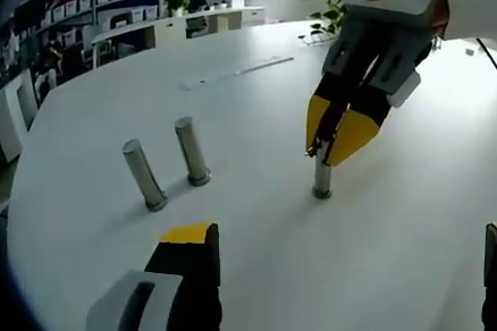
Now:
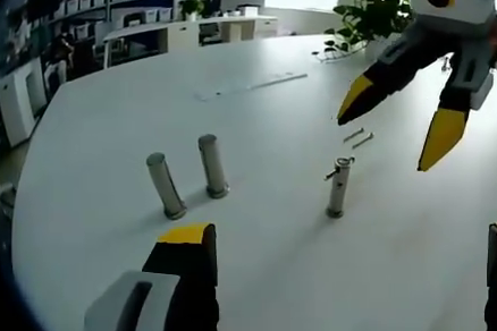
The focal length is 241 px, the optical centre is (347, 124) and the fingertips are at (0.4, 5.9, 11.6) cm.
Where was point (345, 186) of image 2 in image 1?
[330, 165]
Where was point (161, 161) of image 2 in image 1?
[138, 149]
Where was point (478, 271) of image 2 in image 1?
[476, 265]
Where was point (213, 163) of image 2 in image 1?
[193, 150]
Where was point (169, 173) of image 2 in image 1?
[147, 162]
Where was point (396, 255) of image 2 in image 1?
[389, 237]
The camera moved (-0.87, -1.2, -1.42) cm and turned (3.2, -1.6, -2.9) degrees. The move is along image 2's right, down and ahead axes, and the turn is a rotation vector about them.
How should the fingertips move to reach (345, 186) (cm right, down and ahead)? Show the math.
Same point in image 1: (330, 165)
Lens distortion: small
Corrected for the turn = (330, 165) rotated by (-3.2, 1.6, 2.9) degrees = (334, 178)
Shift in x = 334 − 345 = -11 px
Pixels from centre = 334 − 347 = -13 px
Depth = (focal length × move right − pixels from centre × move ahead) / shift = (241 × (-0.87) − (-13) × (-1.42)) / (-11) = (-209.67 − 18.46) / (-11) = -228.13 / (-11) = 20.7 cm
Right of the camera ≈ -0.2 cm
Down from the camera ≈ 5.5 cm
Offset = (right, down, depth) − fingertips = (-0.2, 5.5, 20.7) − (0.4, 5.9, 11.6) = (-0.6, -0.4, 9.1) cm
Would the fingertips close on that exact spot? no
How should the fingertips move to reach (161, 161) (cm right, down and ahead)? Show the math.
Same point in image 1: (138, 149)
Lens distortion: too large to triangulate
Estimated depth ≈ 15.7 cm
Right of the camera ≈ -15.7 cm
Down from the camera ≈ 3.2 cm
Offset = (right, down, depth) − fingertips = (-15.7, 3.2, 15.7) − (0.4, 5.9, 11.6) = (-16.1, -2.7, 4.1) cm
Would the fingertips close on that exact spot? no
